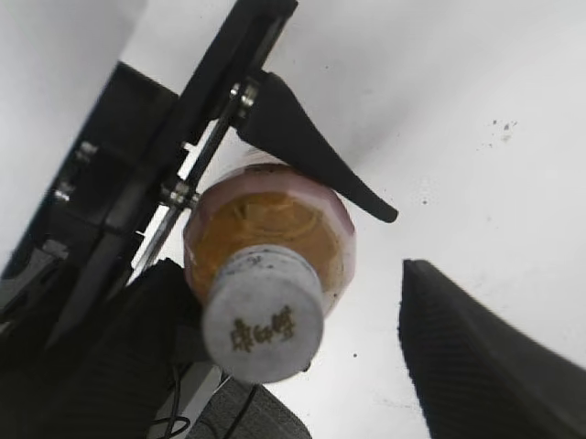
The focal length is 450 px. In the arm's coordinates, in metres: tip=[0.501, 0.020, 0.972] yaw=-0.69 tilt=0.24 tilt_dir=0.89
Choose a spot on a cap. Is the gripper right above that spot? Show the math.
Cap: pixel (264, 315)
Where the gripper would land: (290, 296)
Offset right in the picture ≈ -0.006 m
Offset up in the picture ≈ 0.004 m
Picture right, in the arm's axes = (cos(yaw), sin(yaw)) = (cos(-0.69), sin(-0.69)) = (0.771, -0.637)
Picture up, in the arm's axes = (-sin(yaw), cos(yaw)) = (0.637, 0.771)
Move = offset right * picture right + offset up * picture up = -0.006 * (0.771, -0.637) + 0.004 * (0.637, 0.771) = (-0.002, 0.007) m
Goal = tip + move = (0.501, 0.020) + (-0.002, 0.007) = (0.499, 0.027) m
Distance to move = sqrt((-0.002)^2 + 0.007^2) = 0.007 m
Lined up (within 0.02 m)? 0.007 < 0.02, so yes
